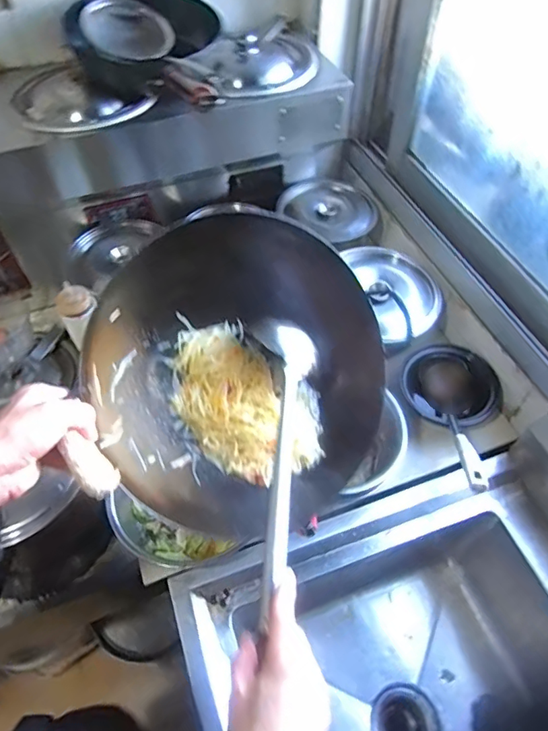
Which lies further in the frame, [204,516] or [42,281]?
[42,281]

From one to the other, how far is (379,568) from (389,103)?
1004 mm

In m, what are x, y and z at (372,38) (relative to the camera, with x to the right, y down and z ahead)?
(0.207, -0.683, 1.059)

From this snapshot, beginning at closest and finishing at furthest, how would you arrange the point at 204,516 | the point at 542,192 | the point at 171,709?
the point at 204,516 → the point at 542,192 → the point at 171,709

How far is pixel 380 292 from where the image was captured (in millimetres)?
978

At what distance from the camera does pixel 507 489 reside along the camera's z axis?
83.8cm

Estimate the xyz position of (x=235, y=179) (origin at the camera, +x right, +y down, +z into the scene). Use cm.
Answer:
(-8.6, -41.2, 111.8)

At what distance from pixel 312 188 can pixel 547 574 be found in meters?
0.925

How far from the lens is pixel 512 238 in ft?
2.889

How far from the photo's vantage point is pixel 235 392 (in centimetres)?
66.6

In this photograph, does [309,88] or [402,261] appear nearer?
[309,88]

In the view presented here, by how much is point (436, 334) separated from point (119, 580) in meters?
0.780

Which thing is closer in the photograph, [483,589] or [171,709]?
[483,589]

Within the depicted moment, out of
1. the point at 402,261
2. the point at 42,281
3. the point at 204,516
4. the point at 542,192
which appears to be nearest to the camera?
the point at 204,516

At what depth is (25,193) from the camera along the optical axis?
871 mm

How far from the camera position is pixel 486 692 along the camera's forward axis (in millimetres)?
872

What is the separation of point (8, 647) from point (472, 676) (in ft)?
2.785

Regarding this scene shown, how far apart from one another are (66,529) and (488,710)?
81.1cm

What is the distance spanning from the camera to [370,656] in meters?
0.915

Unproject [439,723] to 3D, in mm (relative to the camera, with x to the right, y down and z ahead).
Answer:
(289, 623, 849)

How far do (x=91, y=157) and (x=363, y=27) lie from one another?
2.063ft

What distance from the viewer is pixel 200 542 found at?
77.5cm

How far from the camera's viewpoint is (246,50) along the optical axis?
92.4 centimetres
